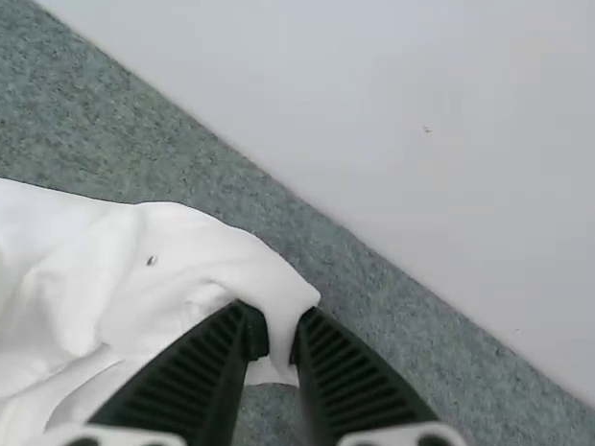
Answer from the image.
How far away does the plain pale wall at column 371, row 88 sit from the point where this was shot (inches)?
Looks like 12 inches.
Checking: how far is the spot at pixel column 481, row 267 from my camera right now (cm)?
Estimated at 40 centimeters.
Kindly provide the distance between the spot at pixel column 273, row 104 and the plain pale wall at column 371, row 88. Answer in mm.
Around 82 millimeters, point to point.
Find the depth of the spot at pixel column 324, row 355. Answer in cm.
10 centimeters from the camera.
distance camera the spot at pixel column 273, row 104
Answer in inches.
14 inches, roughly.
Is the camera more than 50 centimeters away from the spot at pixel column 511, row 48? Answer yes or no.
No.
